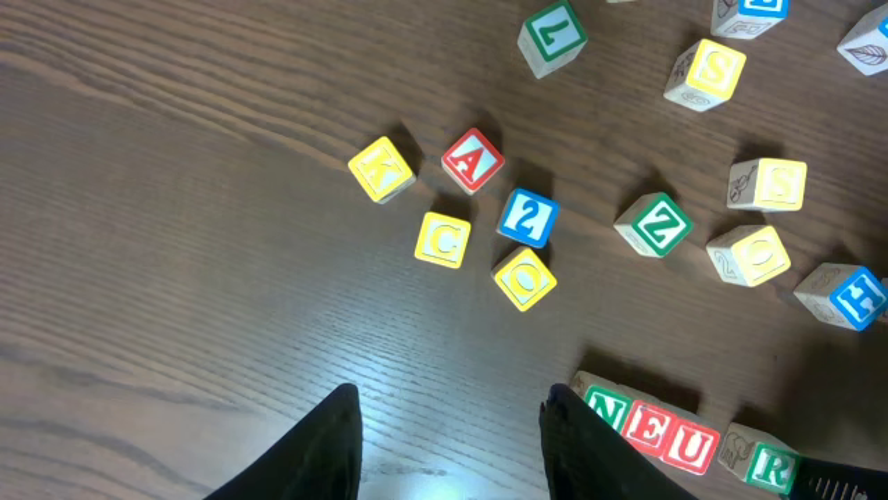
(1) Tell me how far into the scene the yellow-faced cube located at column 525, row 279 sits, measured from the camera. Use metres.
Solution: approximately 0.280 m
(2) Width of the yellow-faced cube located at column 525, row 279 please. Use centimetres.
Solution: approximately 2.9 cm
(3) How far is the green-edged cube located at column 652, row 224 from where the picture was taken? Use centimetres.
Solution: approximately 27.8 cm
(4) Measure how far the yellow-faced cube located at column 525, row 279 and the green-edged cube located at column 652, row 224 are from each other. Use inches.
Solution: approximately 3.4 in
